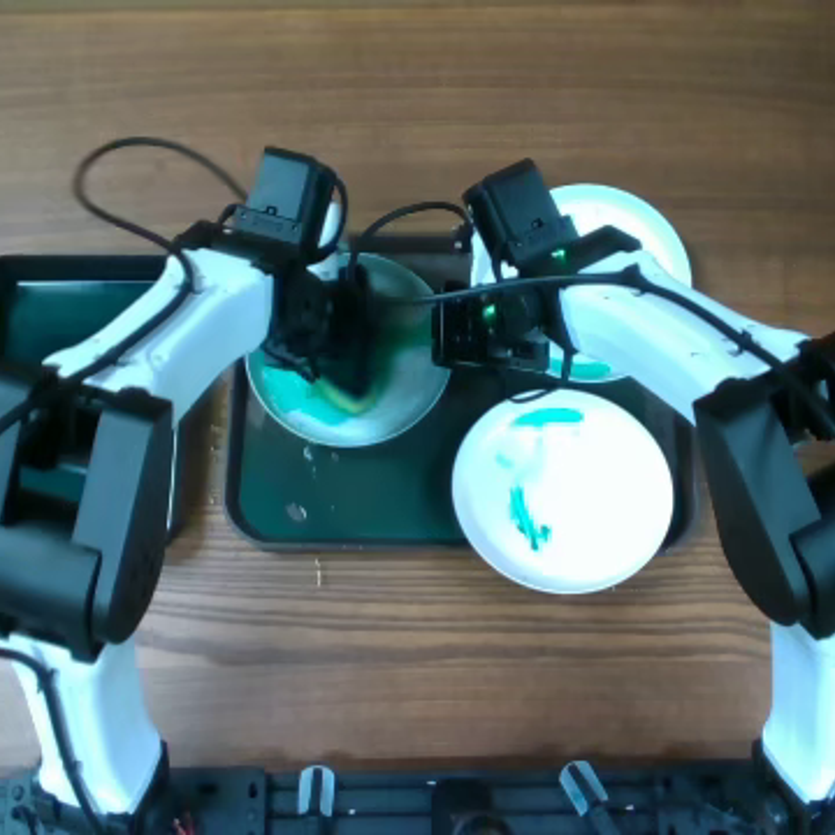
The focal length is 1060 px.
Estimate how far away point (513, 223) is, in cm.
74.5
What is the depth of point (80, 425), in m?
0.520
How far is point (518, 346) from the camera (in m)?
0.822
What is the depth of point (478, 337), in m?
0.843
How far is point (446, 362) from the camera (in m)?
0.852
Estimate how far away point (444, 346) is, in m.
0.838
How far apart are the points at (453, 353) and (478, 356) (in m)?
0.023
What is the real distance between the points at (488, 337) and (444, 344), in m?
0.035
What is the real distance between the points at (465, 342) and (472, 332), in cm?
1.0
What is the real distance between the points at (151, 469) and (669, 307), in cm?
30.1
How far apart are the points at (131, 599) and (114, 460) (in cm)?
7.4
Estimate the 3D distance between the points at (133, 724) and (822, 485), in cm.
42.4
